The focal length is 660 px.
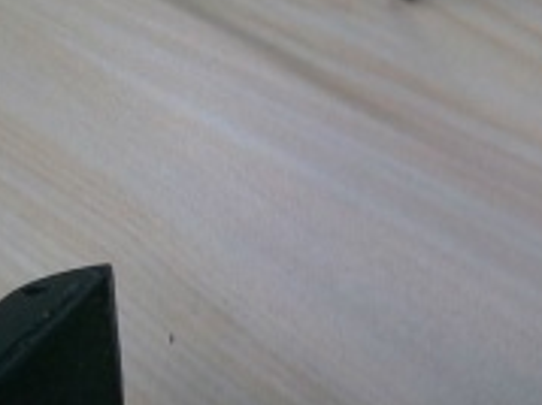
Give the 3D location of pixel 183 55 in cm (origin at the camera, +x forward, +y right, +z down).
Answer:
(17.0, -2.1, -3.6)

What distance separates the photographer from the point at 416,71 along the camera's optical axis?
0.158m

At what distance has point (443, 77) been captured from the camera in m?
0.157

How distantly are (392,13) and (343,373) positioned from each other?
0.094 meters

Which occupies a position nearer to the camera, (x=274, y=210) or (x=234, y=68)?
(x=274, y=210)

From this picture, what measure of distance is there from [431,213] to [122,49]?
8.8 centimetres

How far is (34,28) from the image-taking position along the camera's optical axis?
180 mm

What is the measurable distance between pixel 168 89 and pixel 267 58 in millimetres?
25

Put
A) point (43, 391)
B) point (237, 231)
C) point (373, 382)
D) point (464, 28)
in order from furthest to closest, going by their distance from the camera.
point (464, 28) > point (237, 231) > point (373, 382) > point (43, 391)

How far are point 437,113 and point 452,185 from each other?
0.020 m

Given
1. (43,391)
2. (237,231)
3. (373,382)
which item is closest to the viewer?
(43,391)

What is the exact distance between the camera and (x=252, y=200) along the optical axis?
0.480 ft

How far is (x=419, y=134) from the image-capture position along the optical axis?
149 millimetres

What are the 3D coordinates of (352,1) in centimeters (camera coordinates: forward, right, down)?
(17.2, 2.2, -5.2)

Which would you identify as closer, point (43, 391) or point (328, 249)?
point (43, 391)

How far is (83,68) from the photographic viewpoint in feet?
0.563

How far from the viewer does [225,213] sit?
0.146m

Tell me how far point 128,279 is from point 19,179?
38 mm

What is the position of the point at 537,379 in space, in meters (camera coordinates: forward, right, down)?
(0.119, 0.051, 0.034)

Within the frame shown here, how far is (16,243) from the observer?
149 mm

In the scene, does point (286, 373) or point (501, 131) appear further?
point (501, 131)

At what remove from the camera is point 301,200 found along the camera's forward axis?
0.145 m

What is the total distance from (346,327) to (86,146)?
0.246 ft
